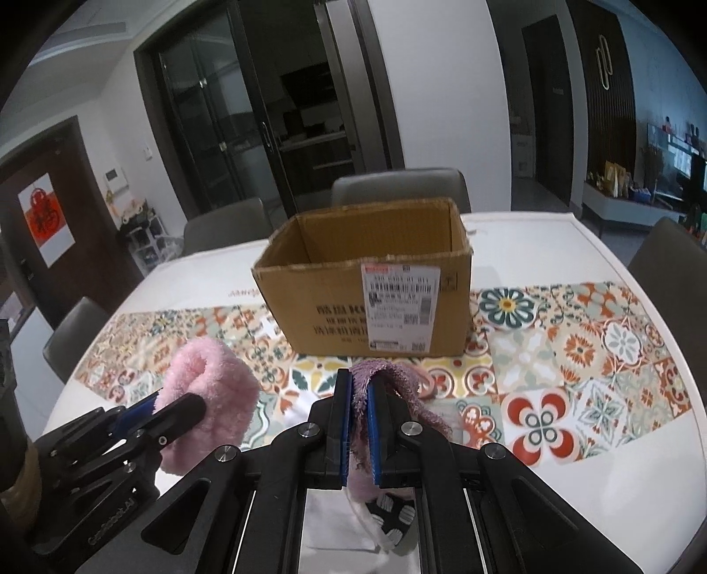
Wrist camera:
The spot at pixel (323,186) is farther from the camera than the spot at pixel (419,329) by 2.96 metres.
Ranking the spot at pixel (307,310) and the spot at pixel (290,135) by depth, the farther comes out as the spot at pixel (290,135).
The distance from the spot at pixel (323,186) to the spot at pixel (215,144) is 2.00 metres.
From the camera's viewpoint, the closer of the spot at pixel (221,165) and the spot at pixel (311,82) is the spot at pixel (221,165).
